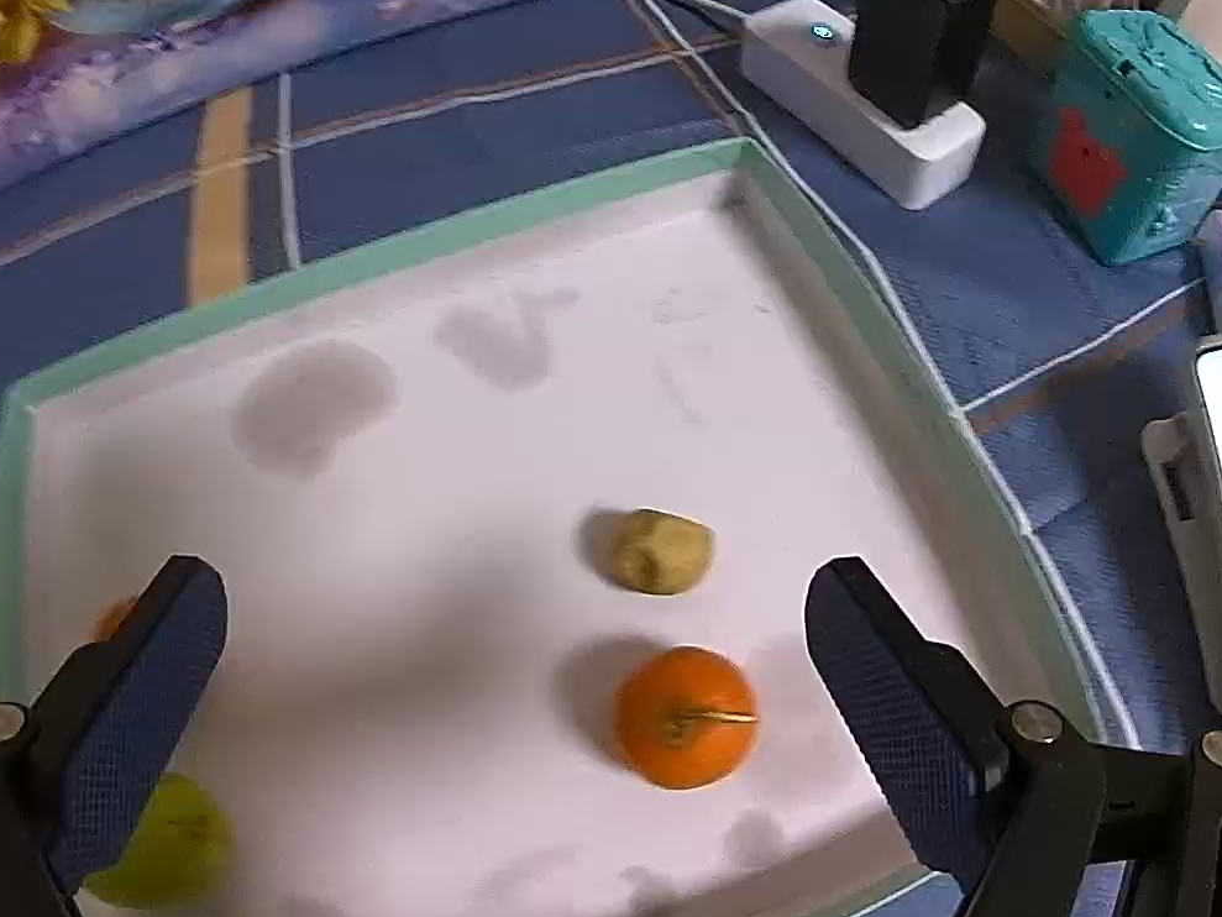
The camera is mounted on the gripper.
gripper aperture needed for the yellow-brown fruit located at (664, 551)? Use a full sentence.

The span of the yellow-brown fruit located at (664, 551) from edge to edge is 1.0 inches.

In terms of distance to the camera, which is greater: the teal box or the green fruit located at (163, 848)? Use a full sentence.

Of the teal box and the green fruit located at (163, 848), the more distant from the viewpoint is the teal box.

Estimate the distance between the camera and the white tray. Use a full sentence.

The range from the camera to the white tray is 9.0 inches.

